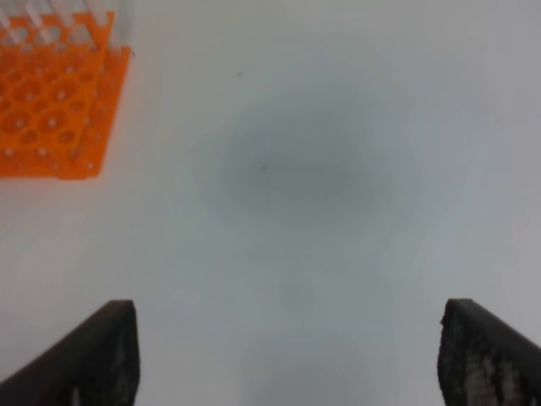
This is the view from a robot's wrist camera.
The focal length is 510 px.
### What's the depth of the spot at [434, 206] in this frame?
Approx. 44.3 cm

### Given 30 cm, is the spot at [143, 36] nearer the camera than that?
No

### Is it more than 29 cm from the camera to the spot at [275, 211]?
Yes

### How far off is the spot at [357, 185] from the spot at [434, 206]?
Approx. 6.9 cm

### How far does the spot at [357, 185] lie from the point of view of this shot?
Approx. 46.1 cm

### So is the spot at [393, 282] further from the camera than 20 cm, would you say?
Yes

